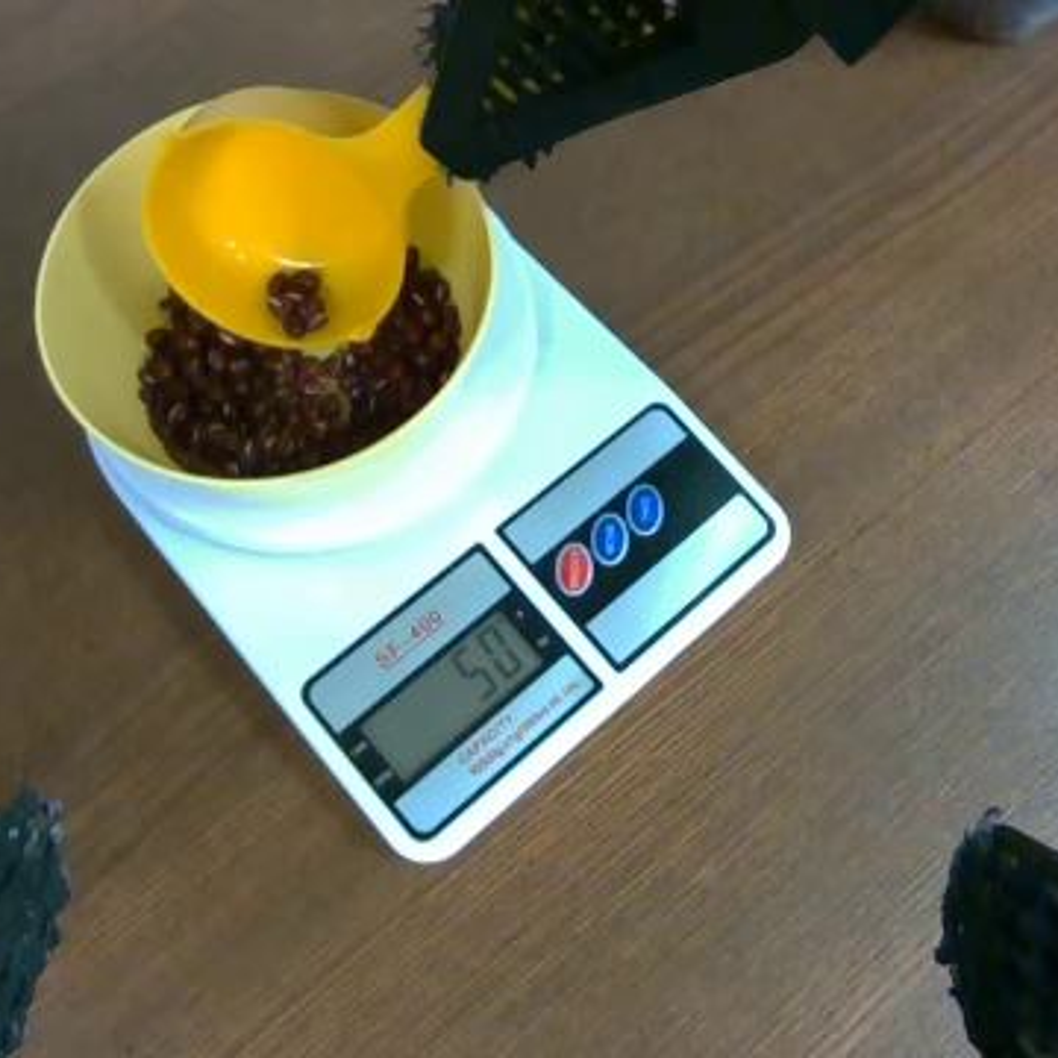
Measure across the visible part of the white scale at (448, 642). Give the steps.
Actual size ≈ 15.2 cm
Opposite edges: (249, 668), (640, 361)
Size in the image = √((640 − 249)² + (668 − 361)²) = 497 px
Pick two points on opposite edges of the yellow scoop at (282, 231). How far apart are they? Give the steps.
Actual size ≈ 6.4 cm
Opposite edges: (151, 252), (403, 212)
Size in the image = √((403 − 151)² + (252 − 212)²) = 255 px
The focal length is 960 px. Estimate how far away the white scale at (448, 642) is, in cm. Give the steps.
Depth = focal length × actual size / size in the image = 960 × 15.2 / 497 = 29.4 cm
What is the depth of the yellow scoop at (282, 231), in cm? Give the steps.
Depth = focal length × actual size / size in the image = 960 × 6.4 / 255 = 24.1 cm
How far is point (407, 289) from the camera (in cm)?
28.7
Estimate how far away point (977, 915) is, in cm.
9.5
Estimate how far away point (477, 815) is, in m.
0.265
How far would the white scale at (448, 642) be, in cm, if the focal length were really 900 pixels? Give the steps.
Depth = focal length × actual size / size in the image = 900 × 15.2 / 497 = 27.5 cm
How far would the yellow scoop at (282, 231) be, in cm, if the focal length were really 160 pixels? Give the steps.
Depth = focal length × actual size / size in the image = 160 × 6.4 / 255 = 4.0 cm
